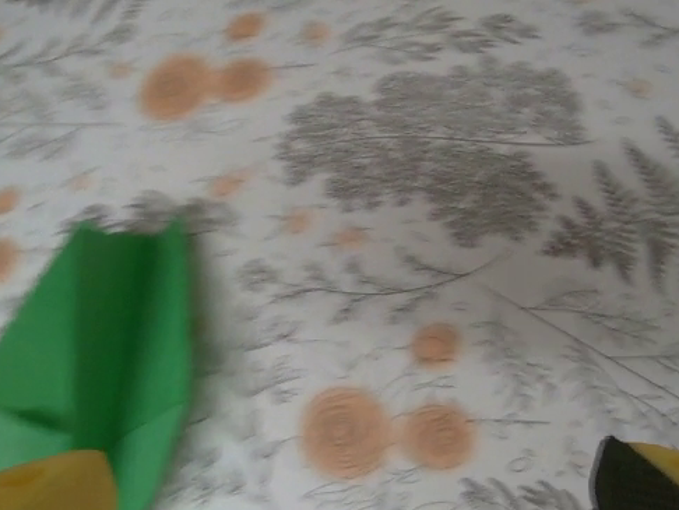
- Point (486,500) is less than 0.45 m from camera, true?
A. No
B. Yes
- B. Yes
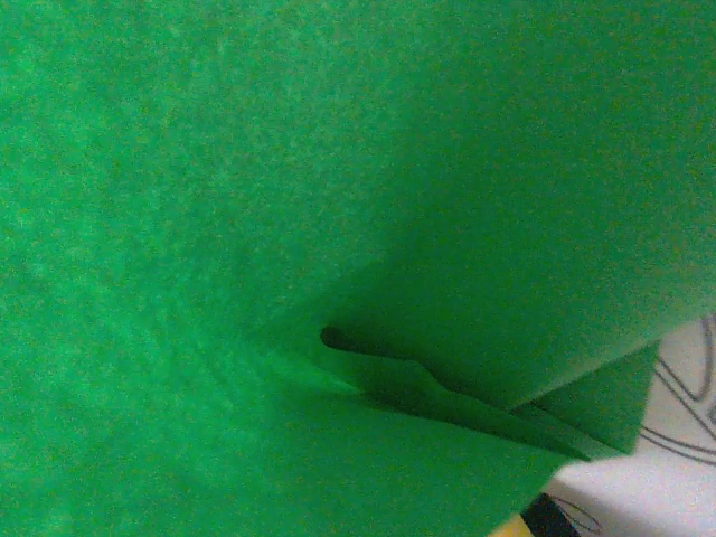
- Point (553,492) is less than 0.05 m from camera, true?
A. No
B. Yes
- A. No
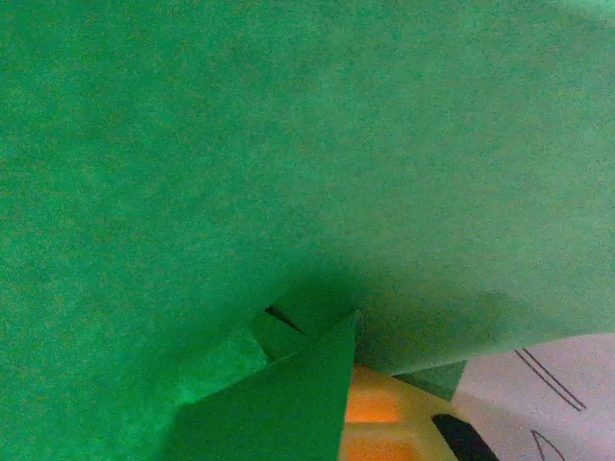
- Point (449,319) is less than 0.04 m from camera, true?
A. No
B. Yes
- A. No
